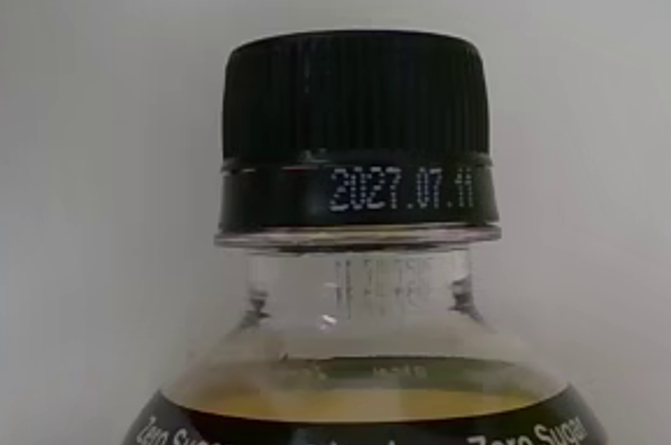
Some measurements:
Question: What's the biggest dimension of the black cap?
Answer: 3.3 cm.

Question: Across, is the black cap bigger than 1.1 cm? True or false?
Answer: True

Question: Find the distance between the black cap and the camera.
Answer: About 10.4 cm from the camera.

